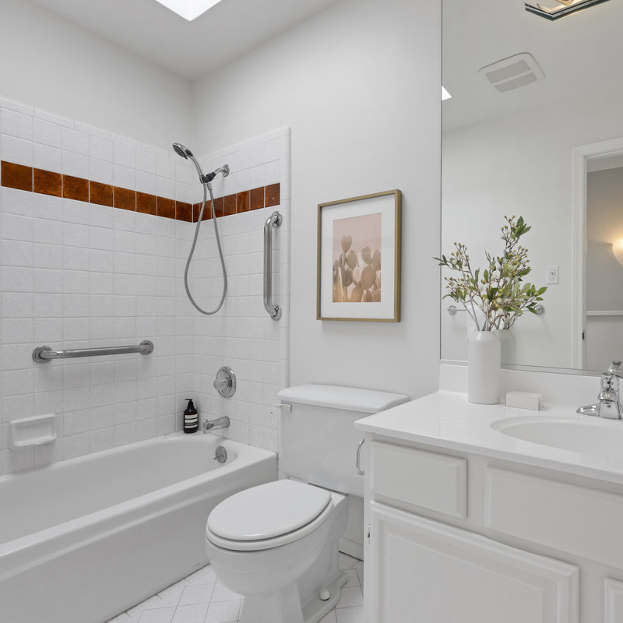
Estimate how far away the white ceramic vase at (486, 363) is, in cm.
131.9
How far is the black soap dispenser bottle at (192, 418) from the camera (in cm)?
240.8
